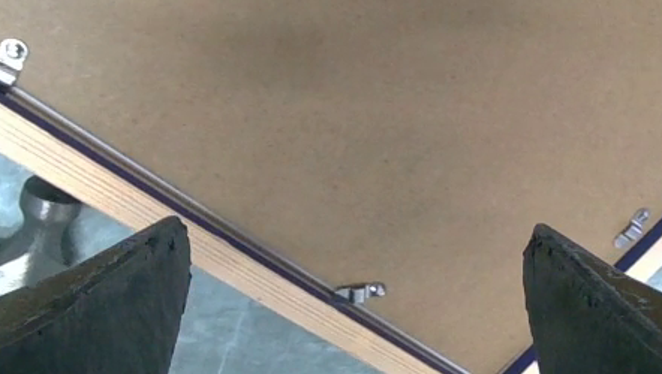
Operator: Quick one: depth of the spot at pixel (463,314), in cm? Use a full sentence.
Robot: The spot at pixel (463,314) has a depth from the camera of 31.0 cm.
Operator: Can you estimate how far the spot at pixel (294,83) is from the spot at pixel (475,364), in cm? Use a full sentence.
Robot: The straight-line distance between the spot at pixel (475,364) and the spot at pixel (294,83) is 17.4 cm.
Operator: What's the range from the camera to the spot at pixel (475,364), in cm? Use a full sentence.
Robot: From where the picture was taken, the spot at pixel (475,364) is about 32.5 cm away.
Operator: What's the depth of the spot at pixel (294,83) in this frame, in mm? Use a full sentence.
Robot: From the lens, the spot at pixel (294,83) is about 245 mm away.
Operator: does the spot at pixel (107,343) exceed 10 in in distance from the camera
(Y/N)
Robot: N
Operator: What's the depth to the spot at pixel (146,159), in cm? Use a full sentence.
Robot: In this image, the depth of the spot at pixel (146,159) is roughly 24.9 cm.
